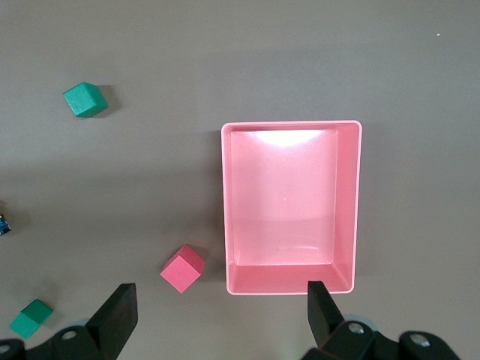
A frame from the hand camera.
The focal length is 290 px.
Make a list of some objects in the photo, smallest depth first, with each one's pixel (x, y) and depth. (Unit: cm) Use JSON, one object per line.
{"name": "green cube", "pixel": [85, 100], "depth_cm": 54.2}
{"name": "pink cube", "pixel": [185, 266], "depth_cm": 58.2}
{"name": "pink plastic bin", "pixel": [291, 189], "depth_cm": 60.9}
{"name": "small blue object", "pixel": [4, 227], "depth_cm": 62.7}
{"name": "green cube", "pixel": [34, 315], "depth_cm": 63.9}

